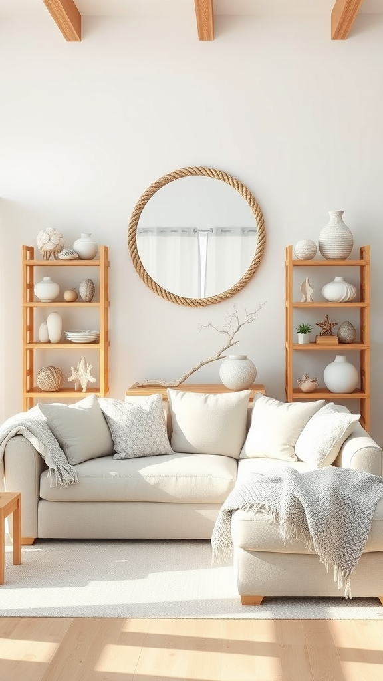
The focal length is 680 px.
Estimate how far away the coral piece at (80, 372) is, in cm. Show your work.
Endpoints: (69, 382), (89, 364)
Real size ~ 19.0 cm
Apparent size = sqrt((89 - 69)**2 + (382 - 364)**2) = 27 px
Depth = focal length * real size / apparent size = 680 * 19.0 / 27 = 478.5 cm
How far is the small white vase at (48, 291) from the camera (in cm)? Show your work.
Endpoints: (33, 289), (59, 289)
Real size ~ 18.2 cm
Apparent size = 59 - 33 = 26 px
Depth = focal length * real size / apparent size = 680 * 18.2 / 26 = 476.0 cm
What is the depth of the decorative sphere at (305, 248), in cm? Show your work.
Endpoints: (293, 249), (317, 249)
Real size ~ 15.8 cm
Apparent size = 317 - 293 = 24 px
Depth = focal length * real size / apparent size = 680 * 15.8 / 24 = 447.7 cm
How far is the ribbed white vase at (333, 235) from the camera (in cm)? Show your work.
Endpoints: (336, 210), (336, 260)
Real size ~ 33.7 cm
Apparent size = 260 - 210 = 50 px
Depth = focal length * real size / apparent size = 680 * 33.7 / 50 = 458.3 cm
